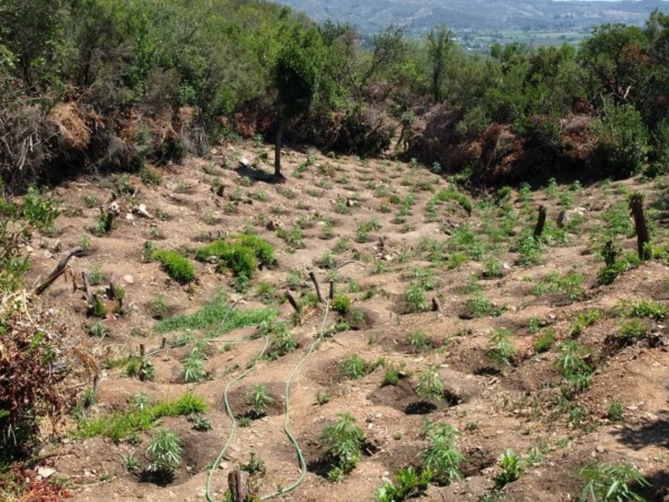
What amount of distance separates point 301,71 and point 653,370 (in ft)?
52.8

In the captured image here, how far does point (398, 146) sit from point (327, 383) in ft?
74.6

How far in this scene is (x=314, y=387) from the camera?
9.40 metres

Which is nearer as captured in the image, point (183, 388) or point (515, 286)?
point (183, 388)

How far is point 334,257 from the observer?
1723cm

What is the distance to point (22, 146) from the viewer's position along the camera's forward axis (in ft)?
52.9

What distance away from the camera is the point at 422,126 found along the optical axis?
100 feet

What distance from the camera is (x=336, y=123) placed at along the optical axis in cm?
2935

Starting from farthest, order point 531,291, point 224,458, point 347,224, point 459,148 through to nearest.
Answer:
1. point 459,148
2. point 347,224
3. point 531,291
4. point 224,458

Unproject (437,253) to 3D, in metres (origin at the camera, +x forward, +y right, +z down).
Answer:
(16.84, 2.62, 0.05)

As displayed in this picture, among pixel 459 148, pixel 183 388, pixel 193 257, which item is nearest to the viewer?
pixel 183 388

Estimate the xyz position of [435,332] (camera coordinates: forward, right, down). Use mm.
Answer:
(10669, 1630, 1315)

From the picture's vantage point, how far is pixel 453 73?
105 feet

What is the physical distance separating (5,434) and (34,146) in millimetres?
11050

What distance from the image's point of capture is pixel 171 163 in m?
21.4

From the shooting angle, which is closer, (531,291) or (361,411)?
(361,411)

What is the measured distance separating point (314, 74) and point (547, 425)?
16.5 meters

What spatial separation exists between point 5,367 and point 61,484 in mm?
1380

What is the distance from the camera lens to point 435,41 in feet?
108

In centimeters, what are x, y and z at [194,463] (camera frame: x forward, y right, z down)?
(765, -162, 244)

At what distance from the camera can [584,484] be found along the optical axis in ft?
19.3

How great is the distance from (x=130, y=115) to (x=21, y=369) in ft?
47.1

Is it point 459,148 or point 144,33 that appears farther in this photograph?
point 459,148
